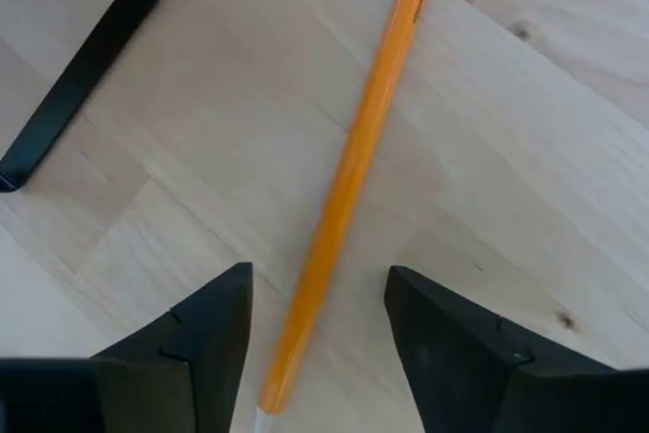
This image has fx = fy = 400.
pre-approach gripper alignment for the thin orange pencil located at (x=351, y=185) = 0.7 cm to the right / 2.6 cm up.
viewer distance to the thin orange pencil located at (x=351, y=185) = 10.7 cm.
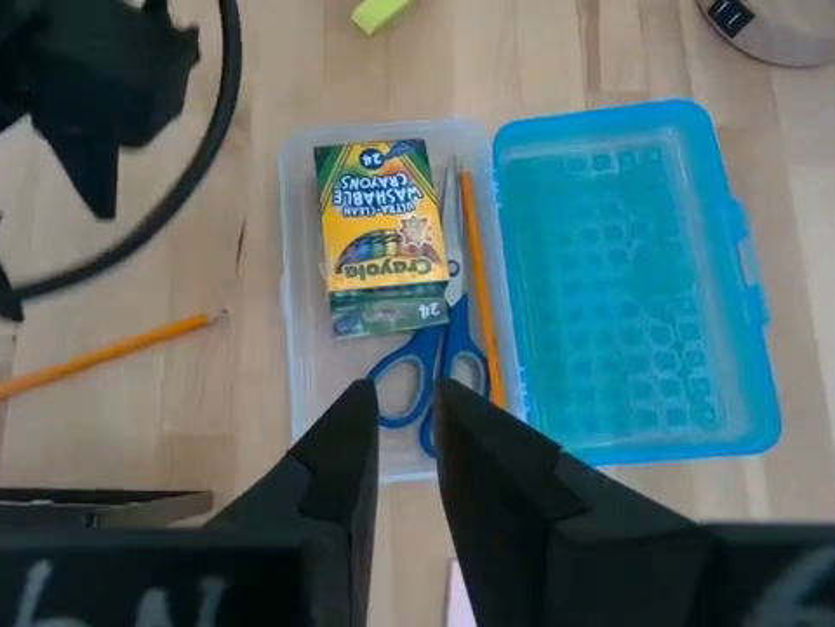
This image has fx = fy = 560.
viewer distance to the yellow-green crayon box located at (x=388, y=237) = 33.2 cm.
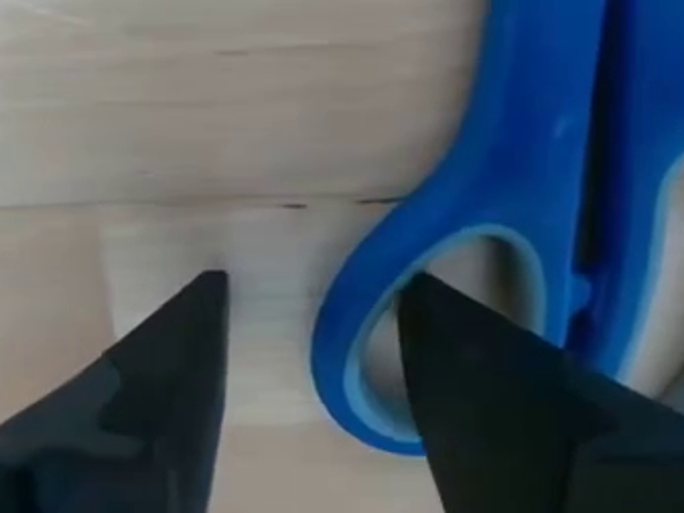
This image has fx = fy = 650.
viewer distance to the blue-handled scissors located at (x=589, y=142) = 8.9 cm.
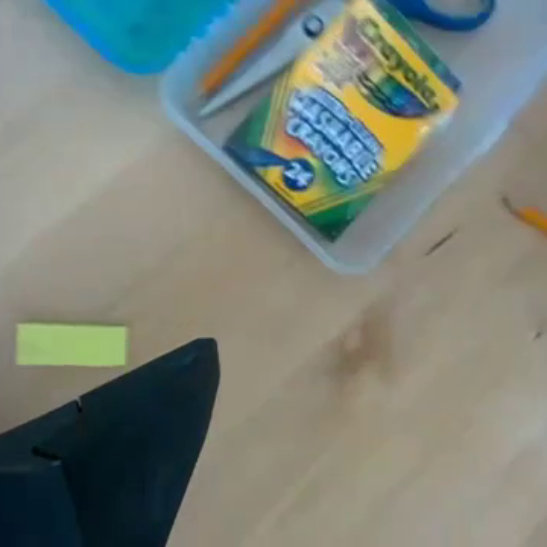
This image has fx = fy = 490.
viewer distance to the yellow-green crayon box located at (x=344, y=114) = 23.7 cm.
